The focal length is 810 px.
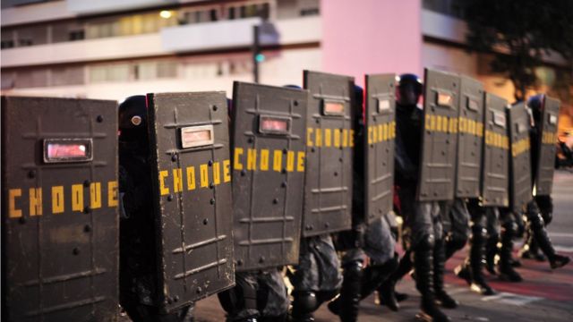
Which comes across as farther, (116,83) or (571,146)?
(116,83)

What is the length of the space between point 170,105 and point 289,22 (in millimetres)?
28178

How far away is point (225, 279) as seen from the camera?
12.7 feet

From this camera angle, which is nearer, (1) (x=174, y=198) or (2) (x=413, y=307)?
(1) (x=174, y=198)

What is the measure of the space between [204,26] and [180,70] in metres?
2.78

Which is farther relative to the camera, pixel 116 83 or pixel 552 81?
pixel 116 83

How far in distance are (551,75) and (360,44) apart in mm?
8535

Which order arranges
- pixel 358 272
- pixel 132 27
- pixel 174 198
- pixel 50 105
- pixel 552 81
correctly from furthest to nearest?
pixel 132 27, pixel 552 81, pixel 358 272, pixel 174 198, pixel 50 105

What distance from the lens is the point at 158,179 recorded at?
11.0ft

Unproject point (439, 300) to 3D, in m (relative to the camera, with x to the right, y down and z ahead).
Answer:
(1.17, 1.07, 6.20)

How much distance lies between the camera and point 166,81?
36031 mm

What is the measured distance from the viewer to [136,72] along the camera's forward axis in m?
37.3

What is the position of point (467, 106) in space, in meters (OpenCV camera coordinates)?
(1.40, -0.42, 6.24)

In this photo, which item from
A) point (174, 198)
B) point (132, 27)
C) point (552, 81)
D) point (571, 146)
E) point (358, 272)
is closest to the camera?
point (174, 198)

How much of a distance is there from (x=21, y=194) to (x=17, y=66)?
34695mm

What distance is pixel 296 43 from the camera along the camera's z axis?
31109mm

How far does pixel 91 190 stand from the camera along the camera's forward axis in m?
3.04

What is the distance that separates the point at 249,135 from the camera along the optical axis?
4113 mm

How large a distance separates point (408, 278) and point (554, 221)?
3.83 meters

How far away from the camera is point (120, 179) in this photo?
11.4ft

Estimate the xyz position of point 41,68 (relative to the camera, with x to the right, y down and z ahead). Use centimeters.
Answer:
(-1123, -425, 3703)

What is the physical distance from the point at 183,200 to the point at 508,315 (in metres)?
3.36

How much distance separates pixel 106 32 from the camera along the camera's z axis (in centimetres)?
3738
